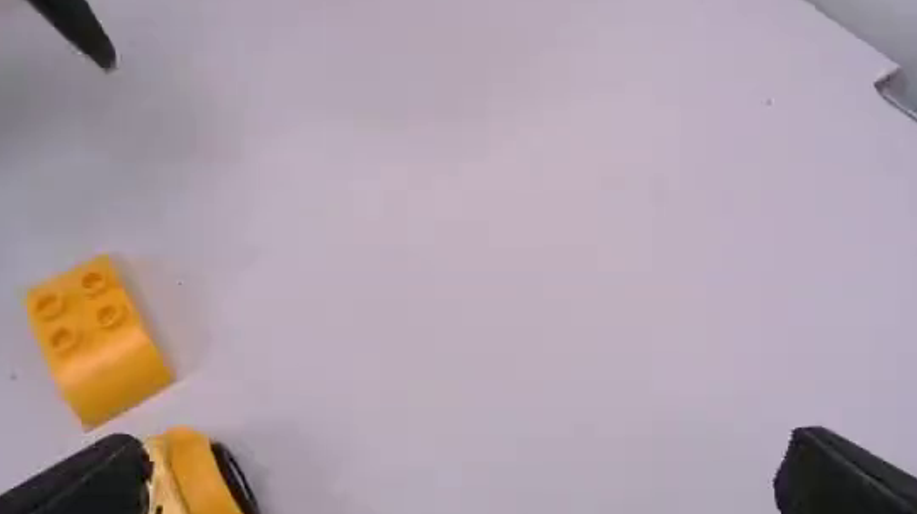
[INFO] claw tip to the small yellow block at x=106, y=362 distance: 17.8 centimeters.
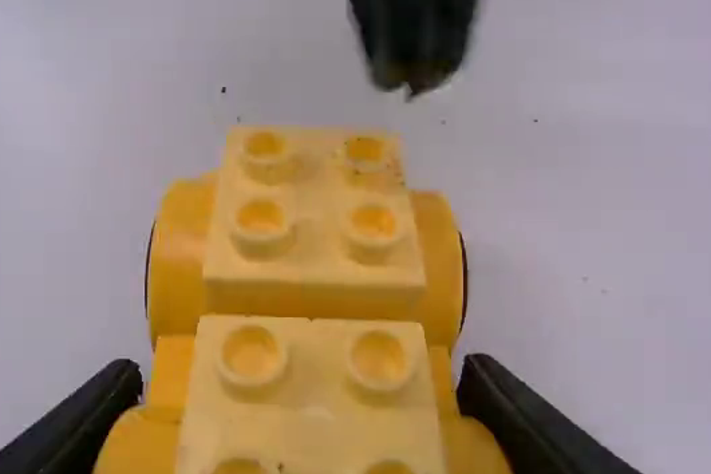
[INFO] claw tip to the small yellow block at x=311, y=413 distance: 3.2 centimeters.
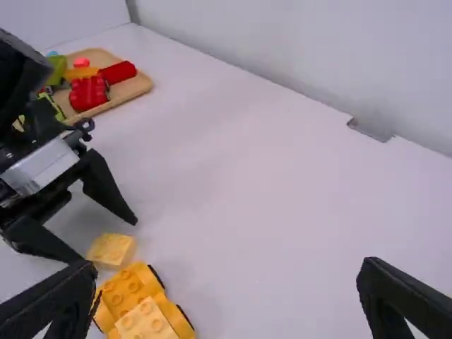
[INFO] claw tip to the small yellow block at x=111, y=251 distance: 21.3 centimeters.
